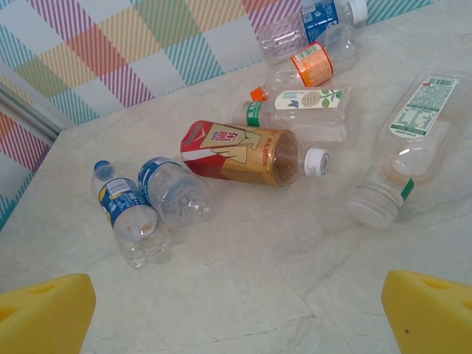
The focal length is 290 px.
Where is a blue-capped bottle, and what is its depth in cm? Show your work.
Pixel: (141, 239)
Edges: (108, 220), (147, 201)
Apparent span = √((147 - 108)² + (220 - 201)²) = 43 px
True span ≈ 5.2 cm
Depth = focal length × true span / apparent span = 290 × 5.2 / 43 = 35.1 cm
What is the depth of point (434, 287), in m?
0.077
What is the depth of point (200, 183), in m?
0.332
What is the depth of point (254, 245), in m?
0.322
